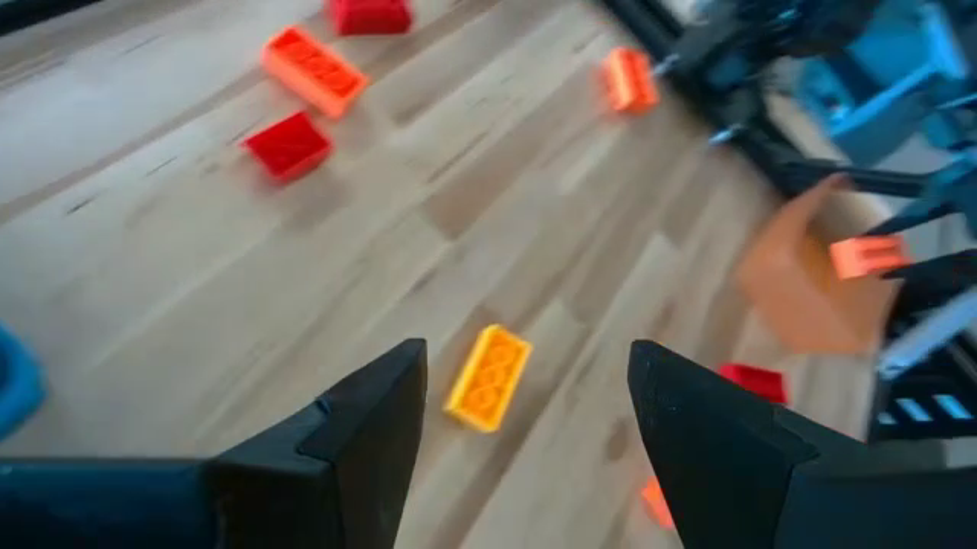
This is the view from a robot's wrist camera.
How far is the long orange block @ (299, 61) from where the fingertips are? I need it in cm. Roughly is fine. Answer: It measures 33 centimeters.
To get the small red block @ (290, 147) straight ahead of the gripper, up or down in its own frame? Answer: In the end effector's frame, pointing straight at the small red block @ (290, 147) requires the gripper to move up.
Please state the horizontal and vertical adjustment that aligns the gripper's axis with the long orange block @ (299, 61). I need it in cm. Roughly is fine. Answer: Shift 15 centimeters to the left and 8 centimeters up.
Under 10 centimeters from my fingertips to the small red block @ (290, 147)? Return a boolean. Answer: False
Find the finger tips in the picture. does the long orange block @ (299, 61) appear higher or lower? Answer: In the picture, the long orange block @ (299, 61) appears higher than the finger tips.
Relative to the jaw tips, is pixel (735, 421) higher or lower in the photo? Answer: Pixel (735, 421) is lower in the photo.
